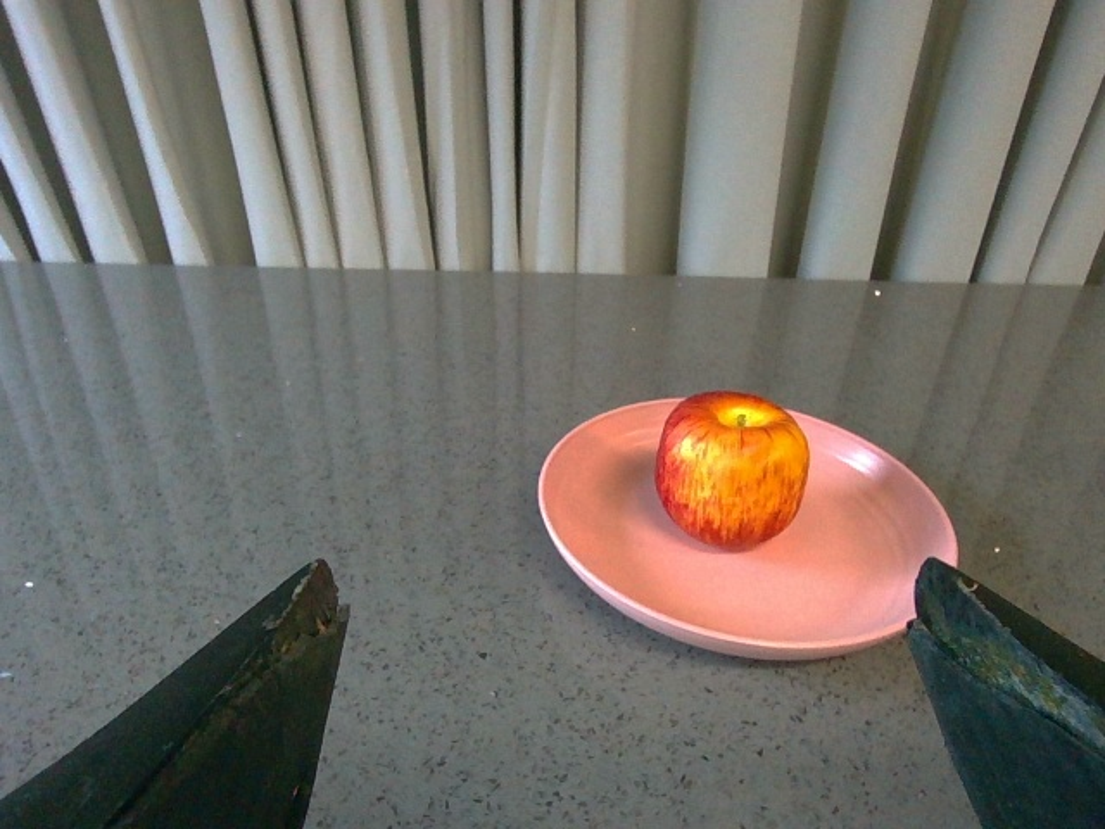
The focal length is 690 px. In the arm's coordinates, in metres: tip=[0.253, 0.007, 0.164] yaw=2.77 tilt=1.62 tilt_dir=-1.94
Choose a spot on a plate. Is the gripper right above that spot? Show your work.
Plate: pixel (605, 537)
Spot straight below the gripper: below the image
Offset right in the image ≈ 0.021 m
Offset up in the image ≈ 0.196 m
Image right, in the arm's axes = (cos(yaw), sin(yaw)) = (cos(2.77), sin(2.77)) = (-0.932, 0.363)
Image up, in the arm's axes = (-sin(yaw), cos(yaw)) = (-0.363, -0.932)
Move = offset right × image right + offset up × image up = 0.021 × (-0.932, 0.363) + 0.196 × (-0.363, -0.932) = (-0.091, -0.175) m
Goal = tip + move = (0.253, 0.007) + (-0.091, -0.175) = (0.162, -0.168) m
Length of the move = √((-0.091)² + (-0.175)²) = 0.197 m
Lined up (within 0.02 m)? 0.197 ≥ 0.02, so no
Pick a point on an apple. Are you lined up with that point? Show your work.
Apple: pixel (734, 468)
Spot straight below the gripper: below the image
Offset right in the image ≈ 0.073 m
Offset up in the image ≈ 0.178 m
Image right, in the arm's axes = (cos(yaw), sin(yaw)) = (cos(2.77), sin(2.77)) = (-0.932, 0.363)
Image up, in the arm's axes = (-sin(yaw), cos(yaw)) = (-0.363, -0.932)
Move = offset right × image right + offset up × image up = 0.073 × (-0.932, 0.363) + 0.178 × (-0.363, -0.932) = (-0.133, -0.139) m
Goal = tip + move = (0.253, 0.007) + (-0.133, -0.139) = (0.120, -0.132) m
Length of the move = √((-0.133)² + (-0.139)²) = 0.192 m
Lined up (within 0.02 m)? 0.192 ≥ 0.02, so no
